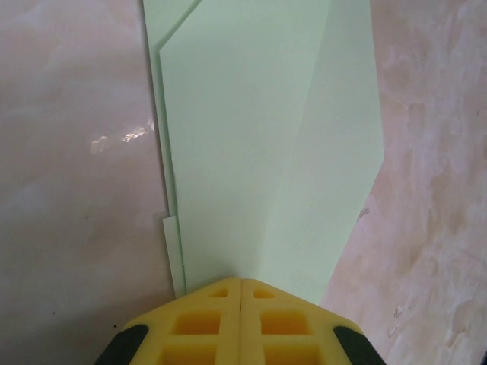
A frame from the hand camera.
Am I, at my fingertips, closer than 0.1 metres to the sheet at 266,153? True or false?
True
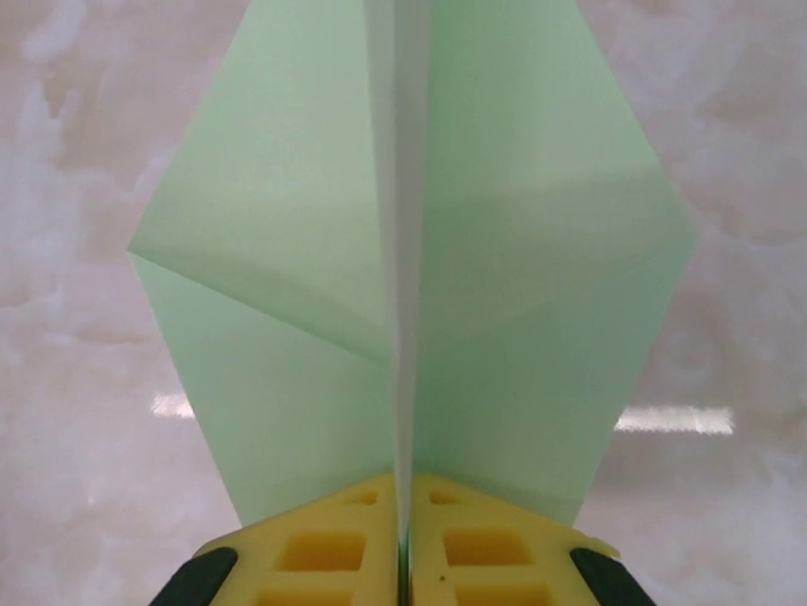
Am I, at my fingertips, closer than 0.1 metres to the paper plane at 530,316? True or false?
True
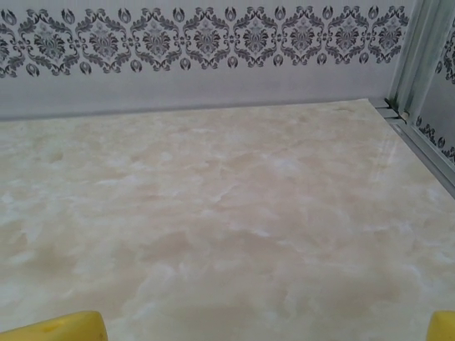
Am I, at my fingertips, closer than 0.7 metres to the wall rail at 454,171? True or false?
True
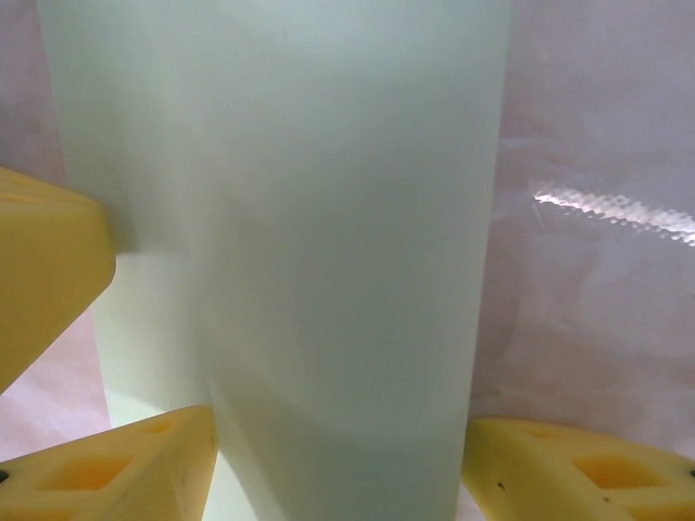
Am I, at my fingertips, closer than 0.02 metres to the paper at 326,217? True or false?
False
